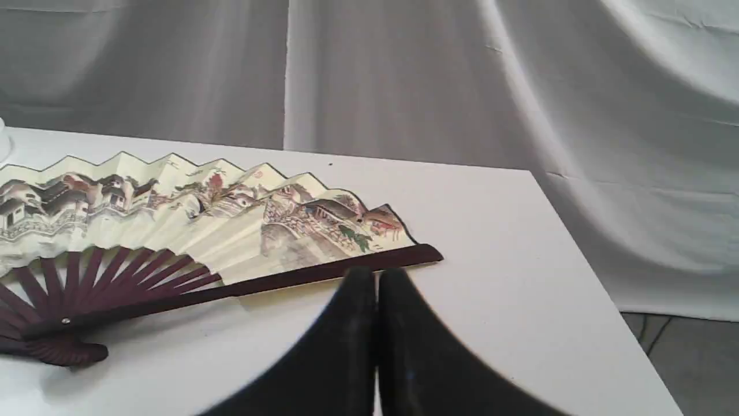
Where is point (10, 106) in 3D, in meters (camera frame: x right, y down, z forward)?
(-1.017, -0.204, 1.469)

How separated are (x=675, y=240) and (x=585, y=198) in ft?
1.074

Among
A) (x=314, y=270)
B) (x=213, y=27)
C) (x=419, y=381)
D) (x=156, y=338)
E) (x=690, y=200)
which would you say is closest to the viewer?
(x=419, y=381)

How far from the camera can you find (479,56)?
4.483 ft

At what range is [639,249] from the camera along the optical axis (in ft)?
5.182

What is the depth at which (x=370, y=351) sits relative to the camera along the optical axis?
9.0 centimetres

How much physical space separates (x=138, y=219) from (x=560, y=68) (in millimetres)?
1195

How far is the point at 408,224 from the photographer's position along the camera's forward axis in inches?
21.52

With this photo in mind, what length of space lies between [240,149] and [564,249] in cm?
40.8

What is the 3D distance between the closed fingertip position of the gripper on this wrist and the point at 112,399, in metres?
0.289

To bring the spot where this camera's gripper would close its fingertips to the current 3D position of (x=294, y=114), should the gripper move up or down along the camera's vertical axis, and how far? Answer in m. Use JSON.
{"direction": "up", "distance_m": 0.206}

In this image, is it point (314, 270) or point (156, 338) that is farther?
point (314, 270)

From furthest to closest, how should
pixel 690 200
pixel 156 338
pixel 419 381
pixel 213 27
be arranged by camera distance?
pixel 690 200 > pixel 213 27 > pixel 156 338 > pixel 419 381

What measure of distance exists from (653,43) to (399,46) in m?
0.658

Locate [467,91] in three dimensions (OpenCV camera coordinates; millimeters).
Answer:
(245, -236, 1401)

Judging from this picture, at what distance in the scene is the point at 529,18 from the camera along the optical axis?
1.348 meters

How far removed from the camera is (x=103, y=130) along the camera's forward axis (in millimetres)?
1494

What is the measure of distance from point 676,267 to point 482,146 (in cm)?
72.7

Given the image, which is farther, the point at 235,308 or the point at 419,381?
the point at 235,308

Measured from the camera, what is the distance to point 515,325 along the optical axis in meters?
0.425

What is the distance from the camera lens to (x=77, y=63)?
55.77 inches

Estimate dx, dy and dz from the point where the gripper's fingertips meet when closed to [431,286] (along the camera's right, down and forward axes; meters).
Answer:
(0.048, 0.064, 0.338)

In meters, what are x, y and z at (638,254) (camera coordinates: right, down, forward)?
(0.786, 0.224, 1.583)

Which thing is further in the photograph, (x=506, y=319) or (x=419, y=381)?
(x=506, y=319)

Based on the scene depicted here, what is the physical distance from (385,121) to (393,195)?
33.70 inches

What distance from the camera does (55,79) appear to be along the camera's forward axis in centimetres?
143.8

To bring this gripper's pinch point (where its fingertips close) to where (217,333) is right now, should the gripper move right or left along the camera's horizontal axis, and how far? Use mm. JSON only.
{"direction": "left", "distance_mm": 117}
